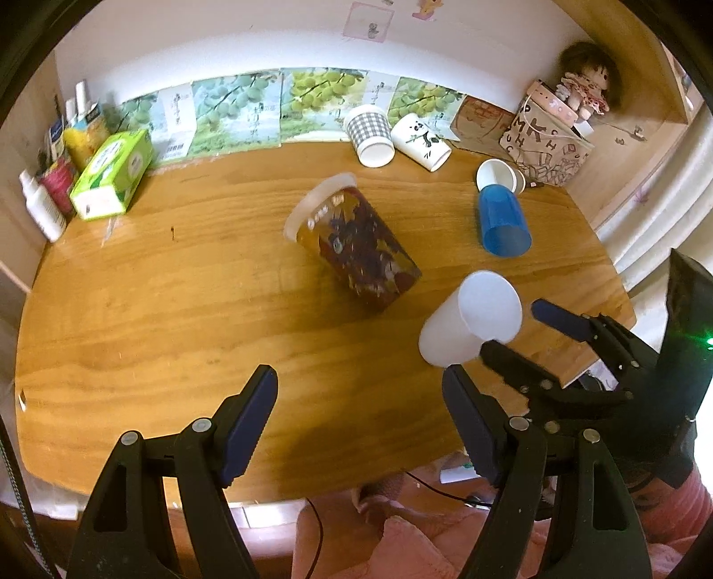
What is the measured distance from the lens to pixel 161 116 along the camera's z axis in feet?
0.981

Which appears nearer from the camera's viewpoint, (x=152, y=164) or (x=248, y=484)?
(x=248, y=484)

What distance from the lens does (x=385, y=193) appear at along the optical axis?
1.124ft

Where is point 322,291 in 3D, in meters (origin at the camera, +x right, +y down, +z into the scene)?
(-0.033, -0.005, 0.260)

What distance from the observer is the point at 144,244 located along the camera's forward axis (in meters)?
0.241

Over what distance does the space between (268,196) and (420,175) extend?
225 millimetres

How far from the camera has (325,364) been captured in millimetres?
229

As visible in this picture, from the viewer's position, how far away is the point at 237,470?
0.221ft

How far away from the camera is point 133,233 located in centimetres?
24.3

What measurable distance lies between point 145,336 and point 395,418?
0.803ft

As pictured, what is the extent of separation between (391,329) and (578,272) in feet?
1.311

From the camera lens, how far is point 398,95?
0.408 metres

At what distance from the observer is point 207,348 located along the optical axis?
0.697 feet

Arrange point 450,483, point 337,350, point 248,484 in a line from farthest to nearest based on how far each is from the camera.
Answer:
1. point 450,483
2. point 337,350
3. point 248,484

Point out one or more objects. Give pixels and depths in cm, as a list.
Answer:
- white cup [468, 319]: 17.8 cm

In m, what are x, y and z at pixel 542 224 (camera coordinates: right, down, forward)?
(0.342, -0.132, 0.409)

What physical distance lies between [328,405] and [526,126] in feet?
2.128

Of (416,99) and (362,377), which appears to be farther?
(416,99)
